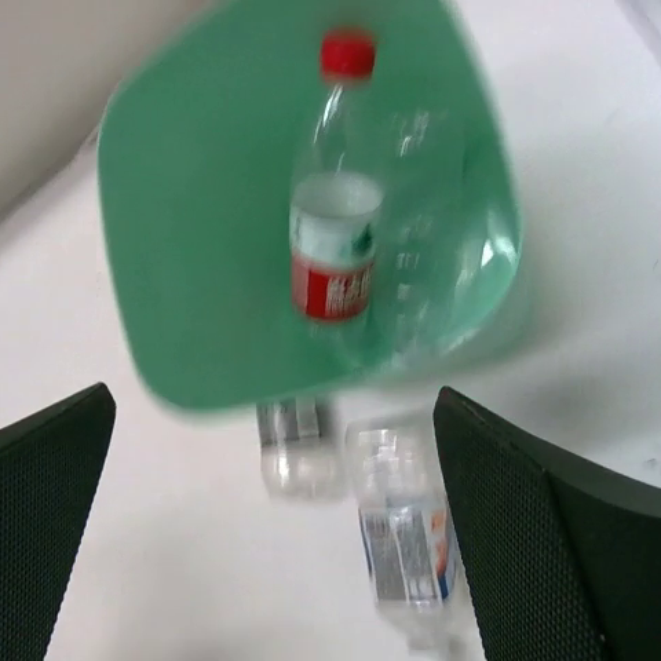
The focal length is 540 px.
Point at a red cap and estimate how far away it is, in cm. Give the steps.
Position in the image: (347, 48)
Edge pixels: (321, 53), (375, 53)
Size in the image = 375 − 321 = 54 px
Actual size ≈ 3.1 cm
Distance = focal length × actual size / size in the image = 540 × 3.1 / 54 = 31.0 cm
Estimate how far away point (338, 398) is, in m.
0.51
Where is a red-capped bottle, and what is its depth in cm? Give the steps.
Position in the image: (336, 186)
Edge pixels: (325, 321), (354, 29)
Size in the image = √((354 − 325)² + (321 − 29)²) = 293 px
Actual size ≈ 18.6 cm
Distance = focal length × actual size / size in the image = 540 × 18.6 / 293 = 34.3 cm
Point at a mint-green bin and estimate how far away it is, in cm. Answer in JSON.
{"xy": [201, 134], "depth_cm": 36.1}
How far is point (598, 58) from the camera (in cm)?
42.7
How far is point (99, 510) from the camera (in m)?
0.64
